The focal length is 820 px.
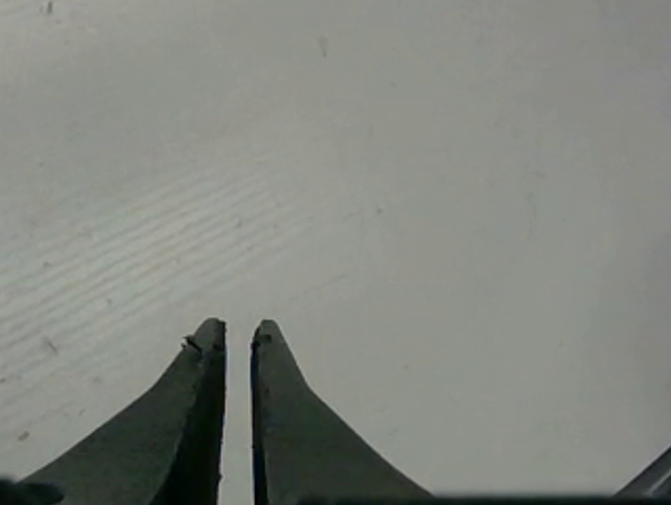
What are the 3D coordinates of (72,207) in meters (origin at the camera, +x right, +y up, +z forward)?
(-0.083, 0.014, 0.254)

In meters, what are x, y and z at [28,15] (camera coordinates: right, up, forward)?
(-0.093, 0.071, 0.239)

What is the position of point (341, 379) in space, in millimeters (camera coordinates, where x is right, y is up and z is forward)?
(2, -50, 323)

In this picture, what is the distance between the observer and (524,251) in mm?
374

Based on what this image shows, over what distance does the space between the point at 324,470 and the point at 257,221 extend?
21.3cm

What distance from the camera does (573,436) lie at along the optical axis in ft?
1.339

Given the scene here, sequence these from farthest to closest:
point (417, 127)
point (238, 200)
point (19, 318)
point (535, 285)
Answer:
point (535, 285)
point (417, 127)
point (238, 200)
point (19, 318)

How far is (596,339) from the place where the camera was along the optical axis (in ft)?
1.345

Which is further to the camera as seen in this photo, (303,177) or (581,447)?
(581,447)

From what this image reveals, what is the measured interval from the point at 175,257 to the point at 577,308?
8.28 inches

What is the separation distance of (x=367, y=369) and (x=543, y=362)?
0.103 meters

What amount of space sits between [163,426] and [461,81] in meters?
0.271

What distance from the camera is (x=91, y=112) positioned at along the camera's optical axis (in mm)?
254

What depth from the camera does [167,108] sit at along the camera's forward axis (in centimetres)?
26.8

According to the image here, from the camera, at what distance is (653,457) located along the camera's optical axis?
1.469 feet

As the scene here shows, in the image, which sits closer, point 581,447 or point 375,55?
point 375,55

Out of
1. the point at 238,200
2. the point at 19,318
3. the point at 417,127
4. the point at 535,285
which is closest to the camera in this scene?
the point at 19,318

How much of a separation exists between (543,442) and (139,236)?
22.8cm

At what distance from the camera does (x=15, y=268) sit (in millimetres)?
246

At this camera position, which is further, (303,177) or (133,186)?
(303,177)

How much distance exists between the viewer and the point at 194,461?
8.6 cm

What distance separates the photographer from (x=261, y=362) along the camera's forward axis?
0.409ft
